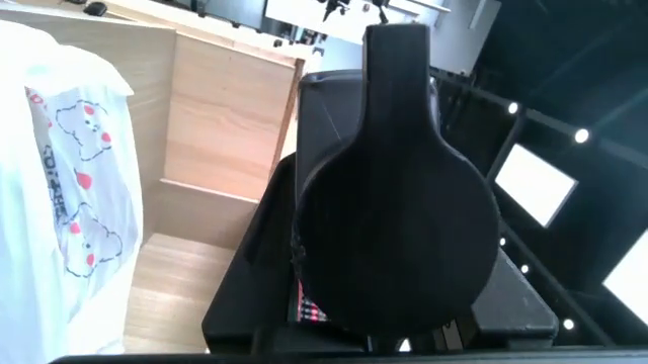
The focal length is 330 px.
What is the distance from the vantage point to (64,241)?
39.7 cm

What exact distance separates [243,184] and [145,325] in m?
0.342

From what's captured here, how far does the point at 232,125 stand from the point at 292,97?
0.484 ft

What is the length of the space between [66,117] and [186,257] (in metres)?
0.491

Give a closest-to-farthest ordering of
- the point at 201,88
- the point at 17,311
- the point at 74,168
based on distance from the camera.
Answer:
the point at 17,311 → the point at 74,168 → the point at 201,88

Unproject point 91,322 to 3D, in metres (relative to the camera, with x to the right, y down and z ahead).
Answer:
(-0.277, 0.170, 0.391)

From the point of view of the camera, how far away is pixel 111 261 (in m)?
0.418

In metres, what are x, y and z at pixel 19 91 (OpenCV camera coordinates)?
(-0.217, -0.064, 0.234)

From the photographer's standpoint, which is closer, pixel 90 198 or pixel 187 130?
pixel 90 198

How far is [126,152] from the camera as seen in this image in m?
0.375

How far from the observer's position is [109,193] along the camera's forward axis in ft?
1.295

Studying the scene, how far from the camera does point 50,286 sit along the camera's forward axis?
27.7 centimetres

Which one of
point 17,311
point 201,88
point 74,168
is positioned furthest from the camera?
point 201,88

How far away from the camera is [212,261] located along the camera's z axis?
77.0 cm

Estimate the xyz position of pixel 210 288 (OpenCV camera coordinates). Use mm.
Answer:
(-236, 227, 688)

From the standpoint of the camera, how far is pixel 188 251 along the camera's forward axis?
0.779 metres

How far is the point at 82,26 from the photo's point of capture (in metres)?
0.390

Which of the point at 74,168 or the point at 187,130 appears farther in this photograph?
the point at 187,130

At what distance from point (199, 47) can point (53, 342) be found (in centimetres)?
56.1

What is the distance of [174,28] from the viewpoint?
2.146 ft

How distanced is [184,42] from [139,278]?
0.486 meters

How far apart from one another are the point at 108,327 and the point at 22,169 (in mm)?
250
